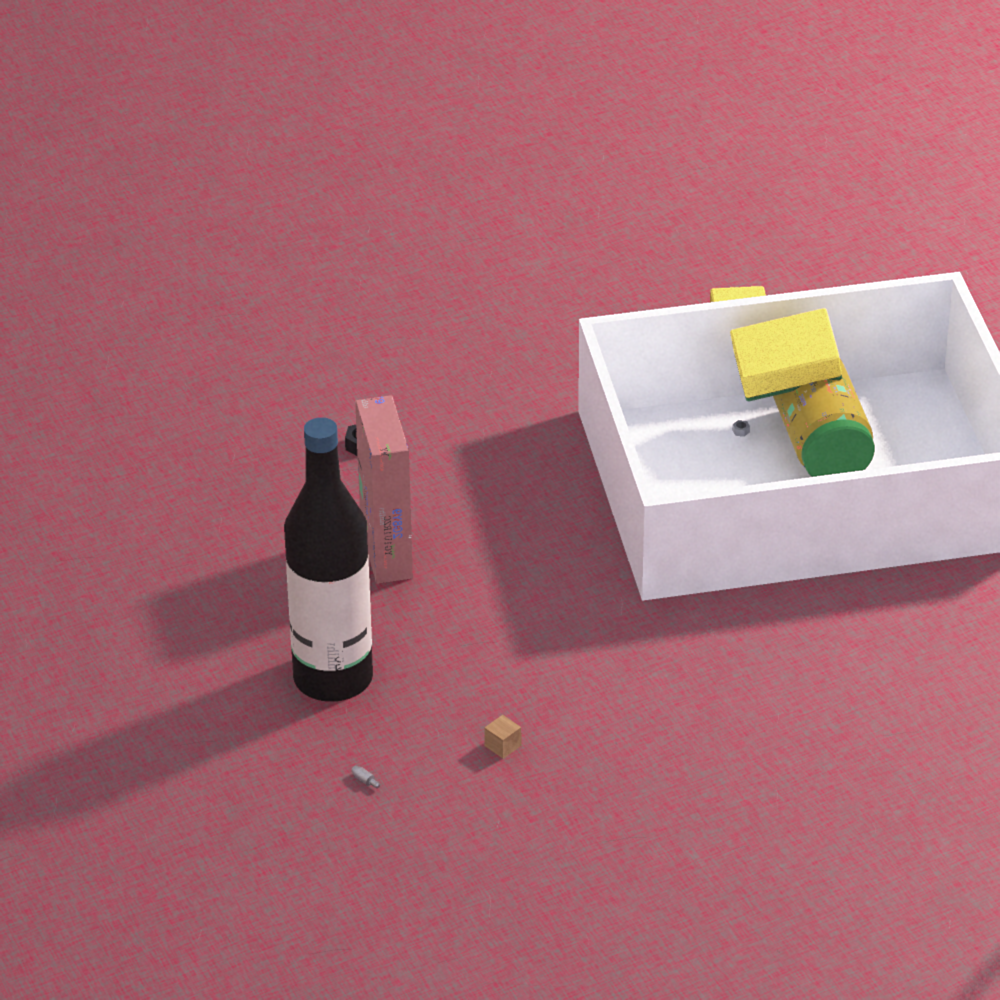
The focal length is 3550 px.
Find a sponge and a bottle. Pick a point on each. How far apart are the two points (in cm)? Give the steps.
Sponge: pixel (785, 354), depth ≈ 356.6 cm
Bottle: pixel (328, 577), depth ≈ 324.5 cm
Offset across the image ≈ 49.4 cm
Depth offset = 356.6 - 324.5 = 32.1 cm
Straight-line distance = √(offset across the image² + depth offset²) = √(49.4² + 32.1²) = 58.9 cm
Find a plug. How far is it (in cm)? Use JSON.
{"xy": [365, 776], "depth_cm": 325.3}
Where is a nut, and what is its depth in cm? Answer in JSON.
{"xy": [741, 428], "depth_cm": 363.5}
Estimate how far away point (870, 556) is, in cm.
347.2
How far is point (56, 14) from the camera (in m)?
4.268
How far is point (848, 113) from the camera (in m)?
4.093
